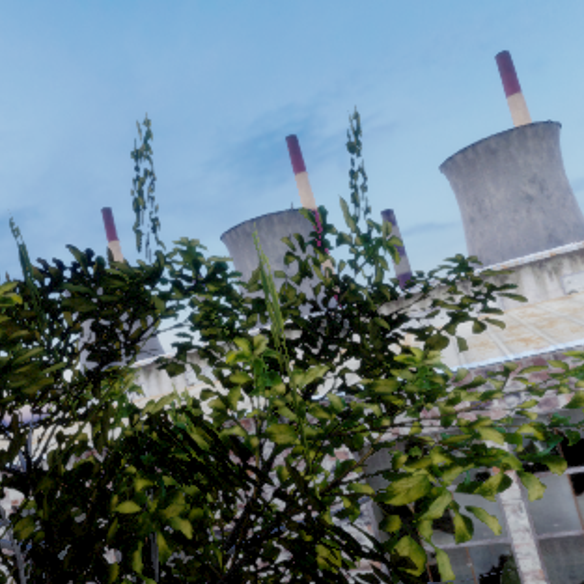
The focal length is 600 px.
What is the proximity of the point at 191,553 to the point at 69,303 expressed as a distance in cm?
332

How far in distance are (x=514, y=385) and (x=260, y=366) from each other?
5638 millimetres

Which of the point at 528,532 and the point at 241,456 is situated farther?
the point at 528,532

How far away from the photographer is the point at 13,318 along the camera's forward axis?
197 inches

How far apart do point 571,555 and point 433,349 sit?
1290 cm

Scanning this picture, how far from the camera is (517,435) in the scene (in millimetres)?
2518

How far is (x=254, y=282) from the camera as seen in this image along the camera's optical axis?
4.06 meters

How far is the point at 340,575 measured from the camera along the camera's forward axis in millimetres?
2406

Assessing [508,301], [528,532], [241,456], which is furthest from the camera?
[508,301]

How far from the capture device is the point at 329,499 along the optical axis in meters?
3.61

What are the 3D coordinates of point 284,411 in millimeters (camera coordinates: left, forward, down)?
(71, 3547, 727)

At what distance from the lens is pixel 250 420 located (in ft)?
29.7

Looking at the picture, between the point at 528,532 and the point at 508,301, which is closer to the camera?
the point at 528,532

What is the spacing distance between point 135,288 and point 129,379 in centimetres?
62

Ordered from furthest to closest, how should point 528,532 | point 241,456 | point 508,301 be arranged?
point 508,301 → point 528,532 → point 241,456

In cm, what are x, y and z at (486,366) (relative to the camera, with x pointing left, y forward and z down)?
(-246, 838, 104)

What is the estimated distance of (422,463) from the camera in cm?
248

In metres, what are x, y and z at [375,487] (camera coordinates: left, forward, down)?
(-2.25, 17.36, 5.70)

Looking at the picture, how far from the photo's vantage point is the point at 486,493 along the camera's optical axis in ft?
7.26

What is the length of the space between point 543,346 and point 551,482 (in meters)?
12.9

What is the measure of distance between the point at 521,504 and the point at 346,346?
548 centimetres

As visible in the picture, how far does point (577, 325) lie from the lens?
31.0ft
